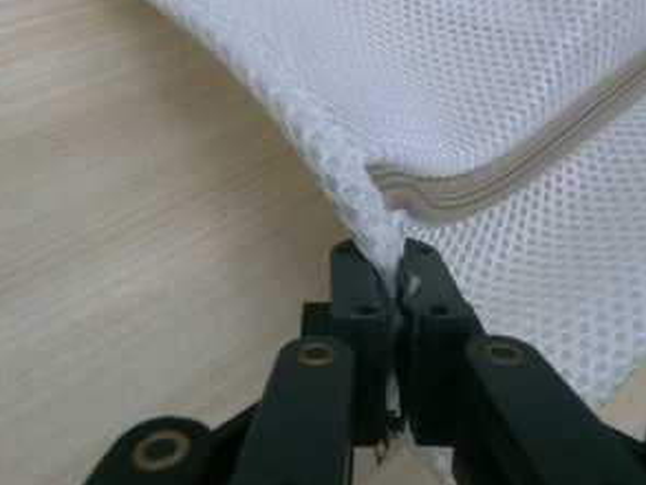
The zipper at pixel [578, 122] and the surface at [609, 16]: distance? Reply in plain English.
Straight line: 51 mm.
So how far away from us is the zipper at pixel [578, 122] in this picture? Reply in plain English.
173 mm, roughly.
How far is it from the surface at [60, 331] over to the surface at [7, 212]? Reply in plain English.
Best guess: 33 mm.
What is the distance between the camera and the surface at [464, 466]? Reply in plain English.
Its depth is about 70 mm.
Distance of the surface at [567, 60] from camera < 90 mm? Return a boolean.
false
